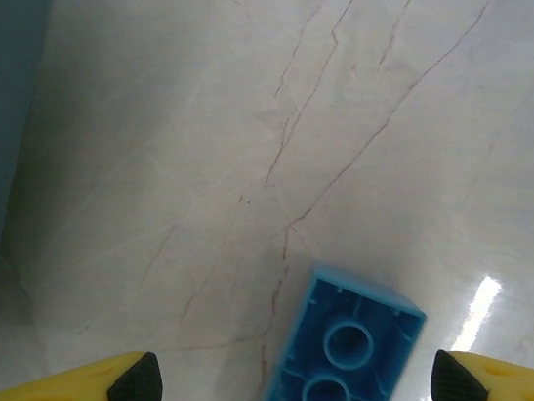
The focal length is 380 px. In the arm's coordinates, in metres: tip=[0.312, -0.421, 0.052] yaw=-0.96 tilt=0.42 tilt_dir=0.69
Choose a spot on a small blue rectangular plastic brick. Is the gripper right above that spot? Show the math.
Small blue rectangular plastic brick: pixel (335, 378)
Where the gripper would land: (297, 356)
Error right in the picture ≈ 0.010 m
Error up in the picture ≈ -0.005 m
Picture right, in the arm's axes = (cos(yaw), sin(yaw)) = (cos(-0.96), sin(-0.96)) = (0.574, -0.819)
Picture up, in the arm's axes = (-sin(yaw), cos(yaw)) = (0.819, 0.574)
Move = error right × picture right + error up × picture up = 0.010 × (0.574, -0.819) + (-0.005) × (0.819, 0.574) = (0.002, -0.011) m
New position = tip + move = (0.312, -0.421) + (0.002, -0.011) = (0.314, -0.432) m
Length of the move = √(0.002² + (-0.011)²) = 0.011 m
Lined up (within 0.02 m)? 0.011 < 0.02, so yes
